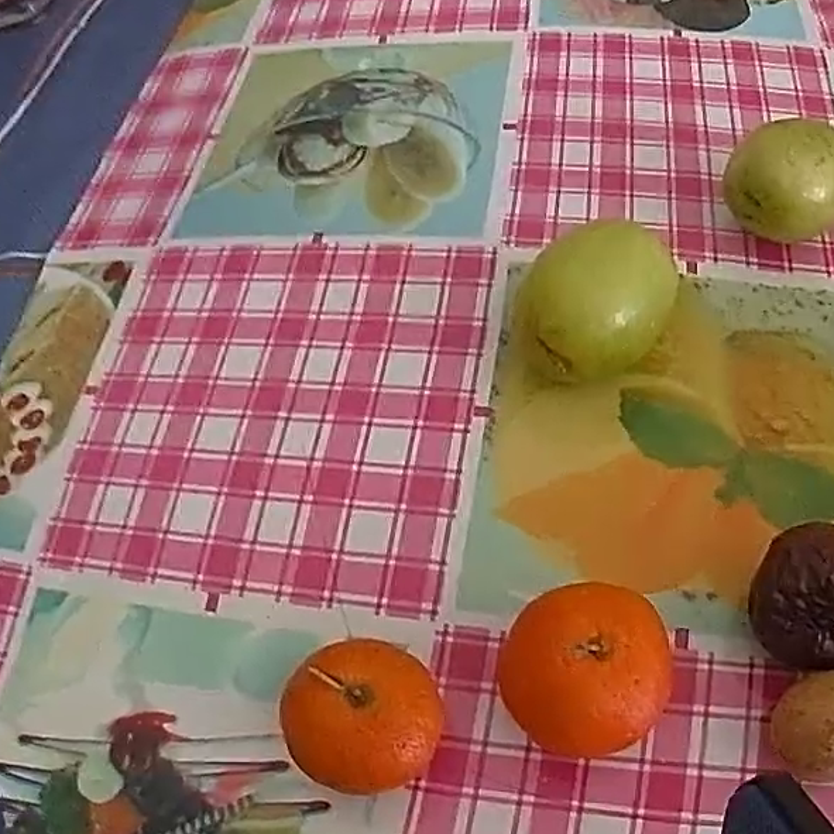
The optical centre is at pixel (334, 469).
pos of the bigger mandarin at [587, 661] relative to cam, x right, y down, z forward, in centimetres (4.8, 2.9, 17.2)
